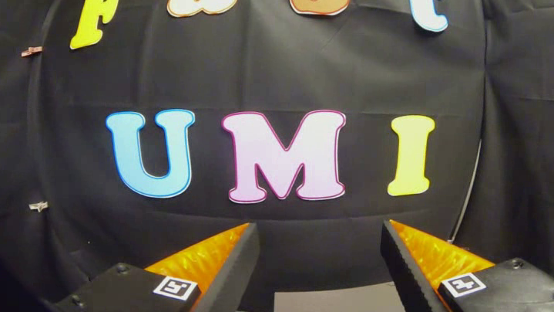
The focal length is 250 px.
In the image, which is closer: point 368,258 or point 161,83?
point 161,83

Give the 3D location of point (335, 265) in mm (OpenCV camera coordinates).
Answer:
(182, 440, 785)

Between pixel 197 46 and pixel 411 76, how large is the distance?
2.222ft

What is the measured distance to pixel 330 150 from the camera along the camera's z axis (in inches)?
28.24

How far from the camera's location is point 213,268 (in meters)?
0.102

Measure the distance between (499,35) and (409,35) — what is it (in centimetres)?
42.6

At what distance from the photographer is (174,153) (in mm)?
722

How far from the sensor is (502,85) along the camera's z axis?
610 mm

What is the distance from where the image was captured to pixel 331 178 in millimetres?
732

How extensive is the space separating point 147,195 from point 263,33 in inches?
26.74

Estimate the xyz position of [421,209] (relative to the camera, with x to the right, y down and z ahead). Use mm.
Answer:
(483, 229, 751)

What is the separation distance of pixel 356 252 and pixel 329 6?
928mm

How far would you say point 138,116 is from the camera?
0.699 metres

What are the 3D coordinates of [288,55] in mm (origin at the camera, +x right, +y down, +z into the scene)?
(25, -327, 674)

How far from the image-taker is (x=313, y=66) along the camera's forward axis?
679mm

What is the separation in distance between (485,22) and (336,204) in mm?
1030

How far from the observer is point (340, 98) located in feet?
2.275

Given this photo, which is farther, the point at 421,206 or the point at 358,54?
the point at 421,206

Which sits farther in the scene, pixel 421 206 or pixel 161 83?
pixel 421 206

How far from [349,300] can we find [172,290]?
0.476 meters

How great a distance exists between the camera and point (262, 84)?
690mm
